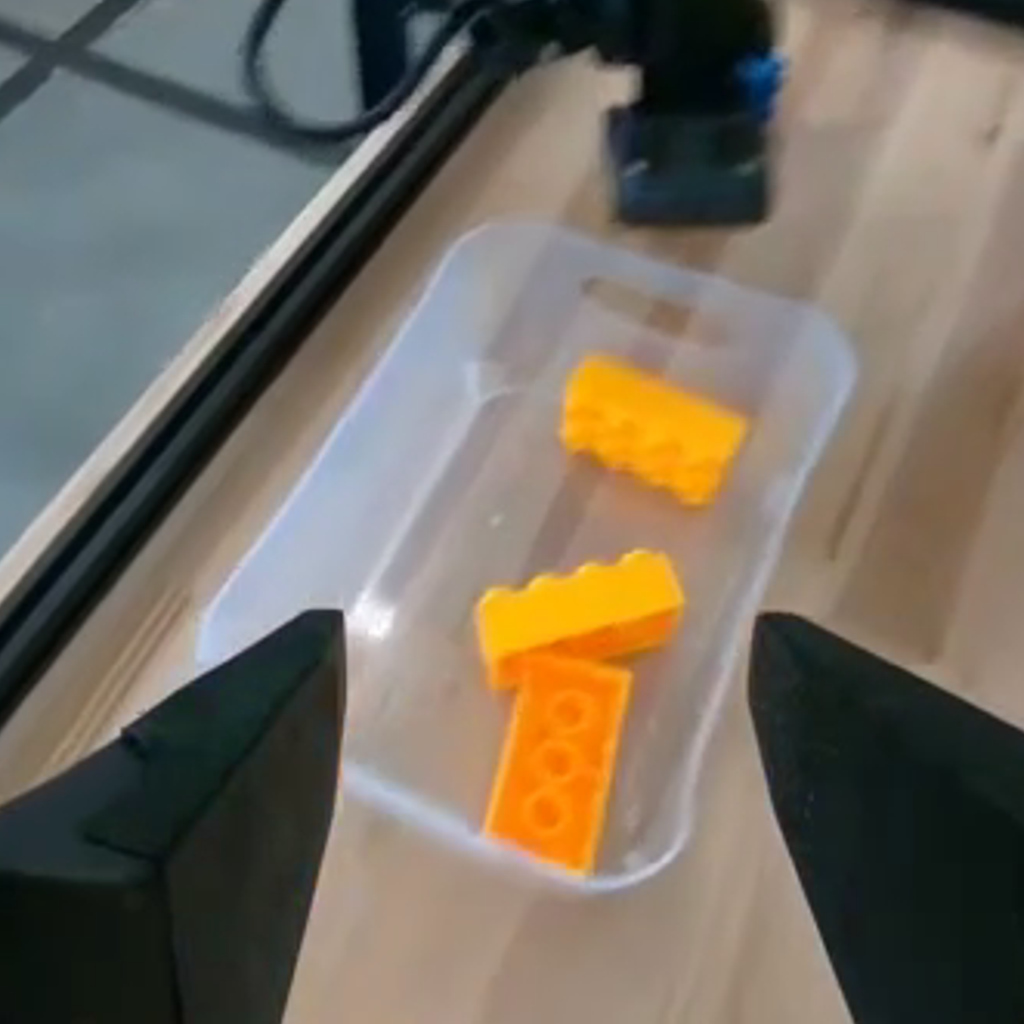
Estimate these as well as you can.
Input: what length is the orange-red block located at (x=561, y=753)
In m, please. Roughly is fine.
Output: ~0.06 metres
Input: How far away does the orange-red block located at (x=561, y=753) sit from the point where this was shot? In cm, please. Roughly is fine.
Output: ~31 centimetres
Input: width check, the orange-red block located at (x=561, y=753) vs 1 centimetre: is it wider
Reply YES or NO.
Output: YES
